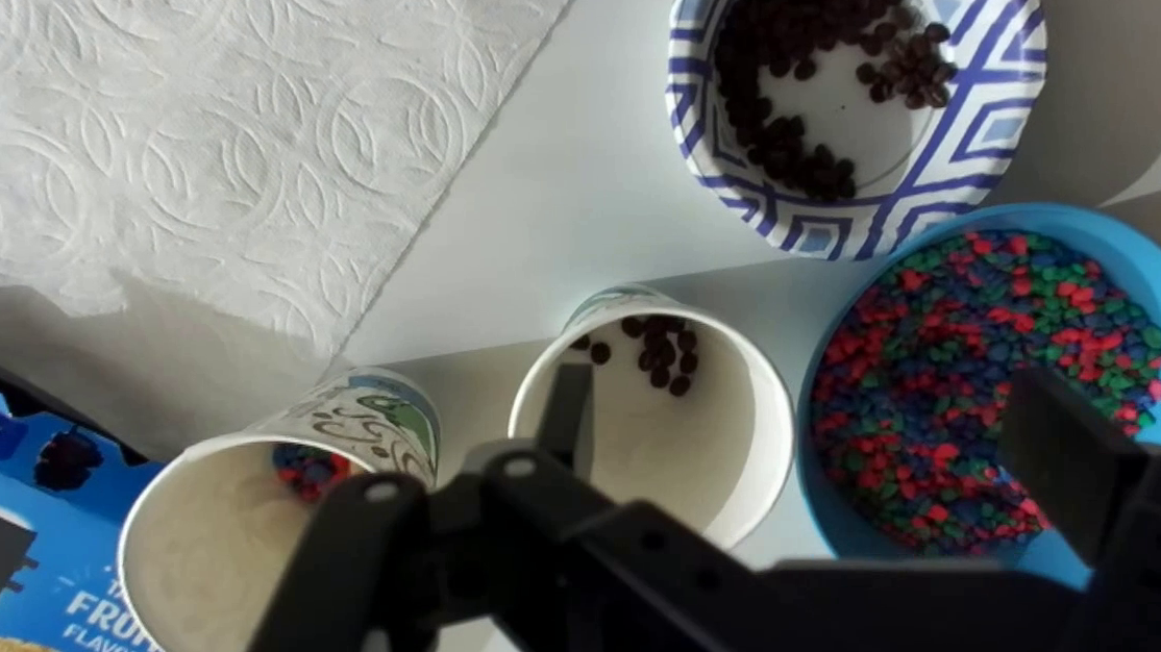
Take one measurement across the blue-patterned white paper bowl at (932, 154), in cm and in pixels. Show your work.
Real size ≈ 14.8 cm
Opposite edges: (666, 98), (1035, 98)
Size in the image = 1035 - 666 = 369 px
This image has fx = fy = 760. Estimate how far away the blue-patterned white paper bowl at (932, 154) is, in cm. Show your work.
Distance from the camera = focal length × real size / size in the image = 760 × 14.8 / 369 = 30.5 cm
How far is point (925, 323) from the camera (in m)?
0.329
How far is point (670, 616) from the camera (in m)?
0.079
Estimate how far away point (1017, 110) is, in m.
0.306
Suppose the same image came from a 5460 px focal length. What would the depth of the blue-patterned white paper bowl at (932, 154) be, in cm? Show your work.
Distance from the camera = focal length × real size / size in the image = 5460 × 14.8 / 369 = 219.0 cm
